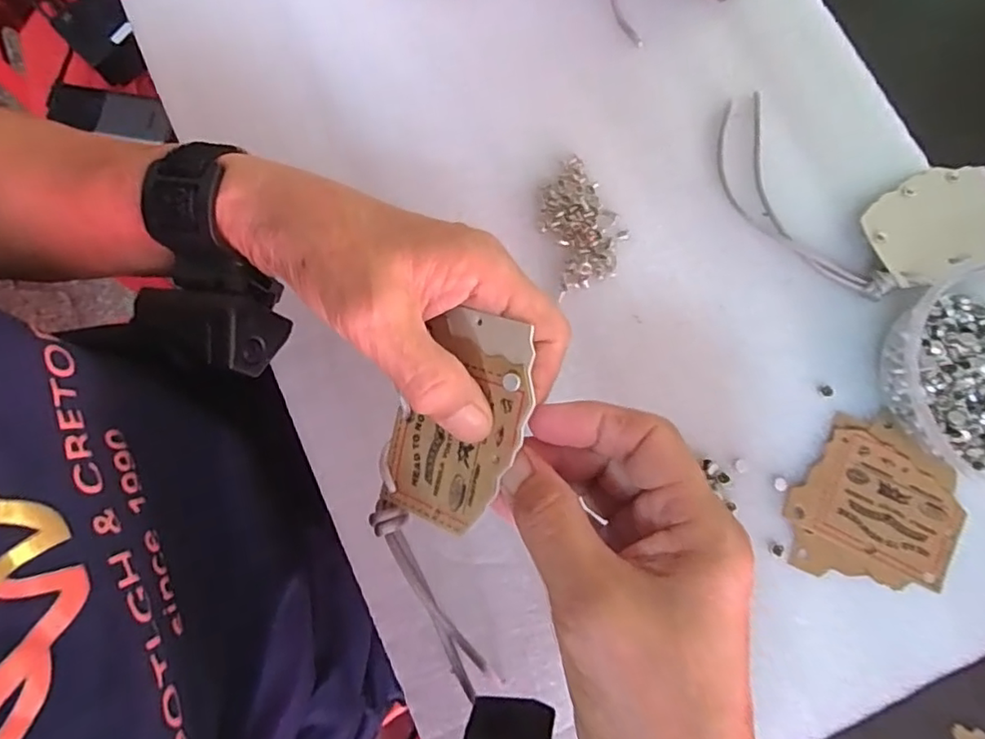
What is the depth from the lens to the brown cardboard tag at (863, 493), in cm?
28.4
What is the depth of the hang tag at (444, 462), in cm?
22.3
